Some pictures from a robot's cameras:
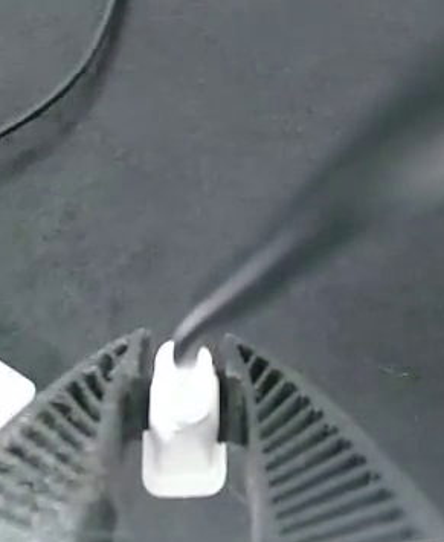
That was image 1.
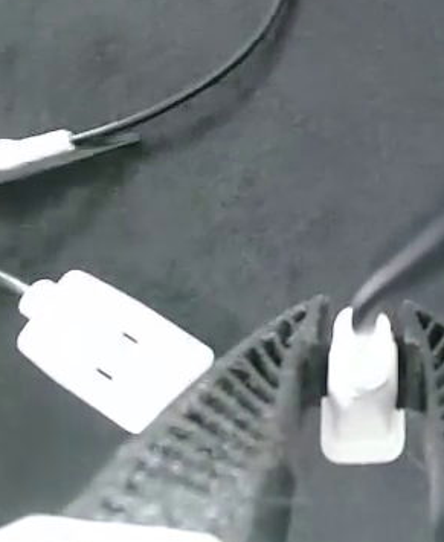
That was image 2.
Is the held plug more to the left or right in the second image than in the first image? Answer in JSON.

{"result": "right"}

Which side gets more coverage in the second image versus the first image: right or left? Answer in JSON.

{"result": "left"}

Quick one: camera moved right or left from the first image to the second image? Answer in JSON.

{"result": "left"}

